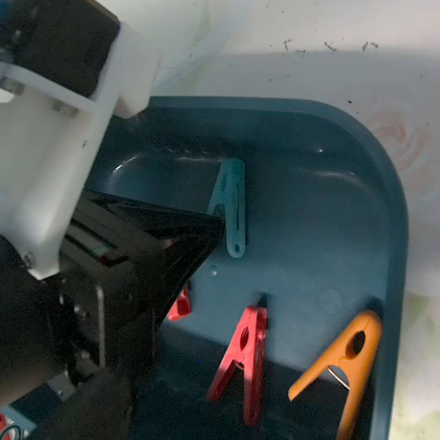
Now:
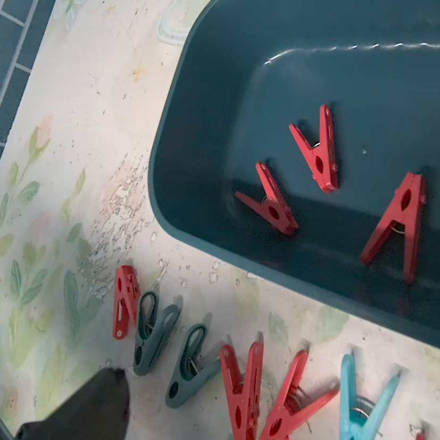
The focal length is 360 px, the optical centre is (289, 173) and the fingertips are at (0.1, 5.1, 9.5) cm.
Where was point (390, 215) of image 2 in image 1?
[231, 354]
